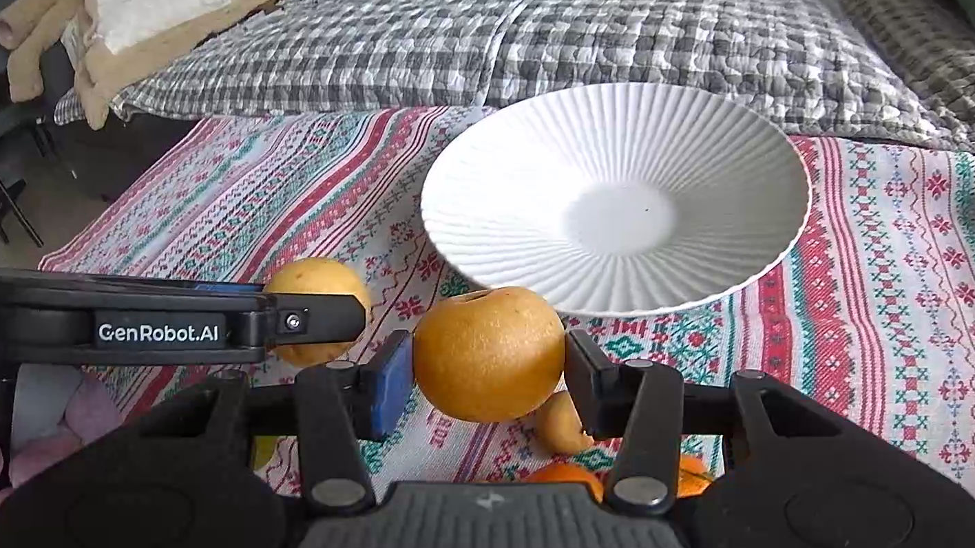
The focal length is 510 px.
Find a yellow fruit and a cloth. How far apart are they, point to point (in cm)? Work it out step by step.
Yellow fruit: pixel (486, 350), depth ≈ 13.1 cm
Cloth: pixel (892, 316), depth ≈ 19.0 cm
Offset in the image plane ≈ 19.8 cm
Depth offset = 19.0 − 13.1 = 5.9 cm
Distance = √(offset in the image plane² + depth offset²) = √(19.8² + 5.9²) = 20.7 cm
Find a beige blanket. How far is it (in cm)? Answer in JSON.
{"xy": [138, 2], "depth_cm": 92.2}
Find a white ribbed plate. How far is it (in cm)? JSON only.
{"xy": [628, 198], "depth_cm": 29.9}
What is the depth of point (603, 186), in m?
0.311
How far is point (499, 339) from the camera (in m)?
0.132
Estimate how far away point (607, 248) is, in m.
0.271
